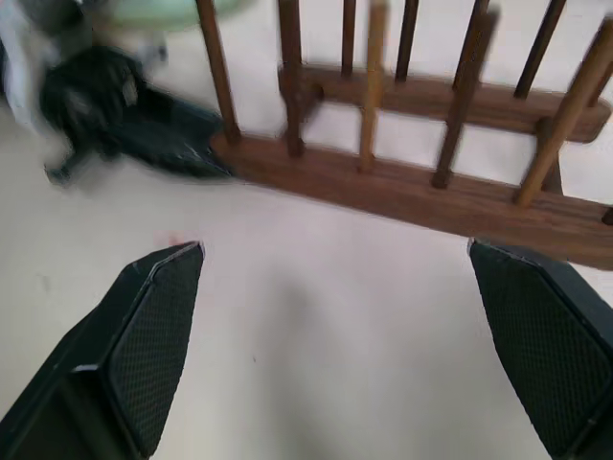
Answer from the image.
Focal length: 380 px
Q: Distance of the point at (51, 109) from the lens? Measure in meters.
A: Approx. 0.189 m
Q: Between the point at (106, 299) and the point at (95, 145), which is further from where the shot was taken?
A: The point at (95, 145)
Q: Can you see whether the point at (71, 24) or the point at (233, 398) is farther from the camera?
A: The point at (71, 24)
Q: Is the point at (210, 21) located more distant from the camera compared to the point at (548, 267)? Answer yes or no.
A: Yes
Q: what is distance between the point at (106, 299) and the point at (95, 145)
Measure in meters.
A: Approx. 0.174 m
Q: Not the pixel distance, the real one: how far is the point at (210, 21) from the point at (233, 398)? Measure in meters.
A: Approx. 0.159 m
